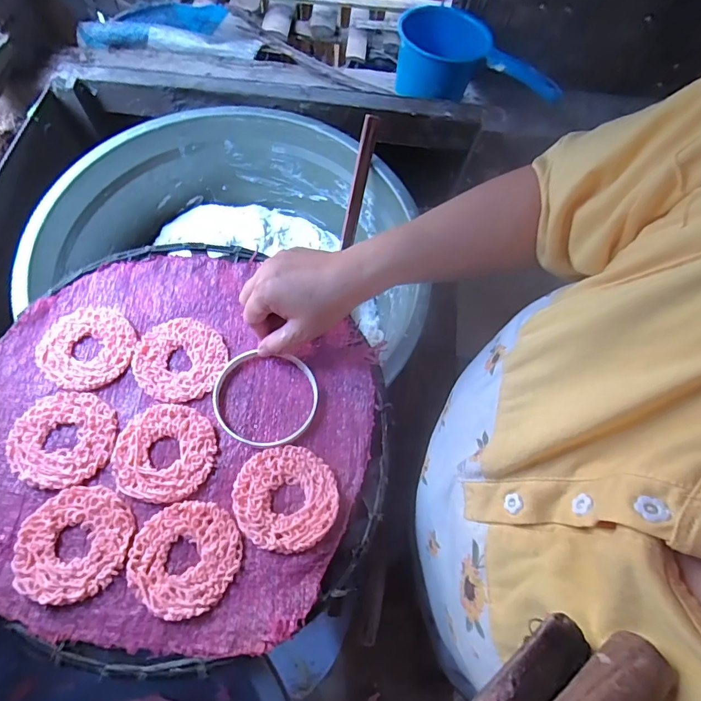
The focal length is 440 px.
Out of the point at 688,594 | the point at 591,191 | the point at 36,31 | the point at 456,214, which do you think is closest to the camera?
the point at 688,594

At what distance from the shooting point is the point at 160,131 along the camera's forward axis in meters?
0.510

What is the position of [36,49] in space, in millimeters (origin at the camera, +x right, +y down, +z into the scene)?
(-456, -437, 607)

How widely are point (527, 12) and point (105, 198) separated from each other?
59.2 centimetres

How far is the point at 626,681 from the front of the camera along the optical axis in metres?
0.174

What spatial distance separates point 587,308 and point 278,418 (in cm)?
24.5

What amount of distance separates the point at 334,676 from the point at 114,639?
0.830 feet

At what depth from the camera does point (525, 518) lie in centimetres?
26.4

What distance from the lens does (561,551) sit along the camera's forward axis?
24.5 centimetres

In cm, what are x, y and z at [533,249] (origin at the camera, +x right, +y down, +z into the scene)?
(14.5, -8.1, 35.9)

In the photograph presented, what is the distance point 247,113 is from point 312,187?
119 millimetres

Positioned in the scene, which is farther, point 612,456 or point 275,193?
point 275,193

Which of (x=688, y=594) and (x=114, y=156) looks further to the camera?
(x=114, y=156)

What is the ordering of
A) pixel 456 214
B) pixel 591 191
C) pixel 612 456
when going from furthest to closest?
pixel 456 214 > pixel 591 191 > pixel 612 456

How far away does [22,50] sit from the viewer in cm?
58.7

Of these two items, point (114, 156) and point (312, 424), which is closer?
point (312, 424)

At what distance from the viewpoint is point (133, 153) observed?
1.671ft

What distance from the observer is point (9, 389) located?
0.364 meters

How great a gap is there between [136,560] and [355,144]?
473 mm

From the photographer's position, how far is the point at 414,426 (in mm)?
620

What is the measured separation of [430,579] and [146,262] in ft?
1.270

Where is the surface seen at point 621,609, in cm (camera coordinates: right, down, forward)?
(11.9, 11.4, 20.3)

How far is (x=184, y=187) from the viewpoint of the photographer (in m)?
0.575
